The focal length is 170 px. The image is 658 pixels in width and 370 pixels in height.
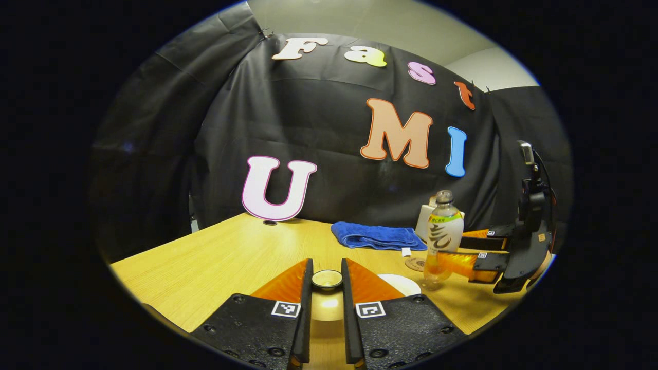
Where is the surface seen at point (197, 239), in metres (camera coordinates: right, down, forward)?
(-0.334, 0.148, 0.300)

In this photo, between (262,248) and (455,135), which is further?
(455,135)

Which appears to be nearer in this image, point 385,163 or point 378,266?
point 378,266

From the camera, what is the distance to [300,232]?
0.571 meters

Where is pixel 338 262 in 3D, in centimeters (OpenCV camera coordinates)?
(2.5, 21.5, 38.0)

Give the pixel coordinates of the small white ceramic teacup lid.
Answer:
[327, 279]

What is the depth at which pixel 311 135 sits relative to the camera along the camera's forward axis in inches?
29.07

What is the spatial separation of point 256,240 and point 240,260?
0.131 meters

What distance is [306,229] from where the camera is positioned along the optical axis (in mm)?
614

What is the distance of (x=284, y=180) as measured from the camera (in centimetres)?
75.7

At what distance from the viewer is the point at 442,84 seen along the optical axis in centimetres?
69.8

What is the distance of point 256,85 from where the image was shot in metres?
0.677

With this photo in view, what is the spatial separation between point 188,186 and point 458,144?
1.494 meters

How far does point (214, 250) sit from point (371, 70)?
1.108 metres

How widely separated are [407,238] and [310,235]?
0.380m

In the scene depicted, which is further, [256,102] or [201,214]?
[256,102]

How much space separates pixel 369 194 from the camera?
76.5 centimetres

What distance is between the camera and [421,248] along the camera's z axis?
0.512 m

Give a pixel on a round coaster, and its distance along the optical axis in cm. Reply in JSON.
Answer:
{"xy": [415, 264], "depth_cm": 38.8}
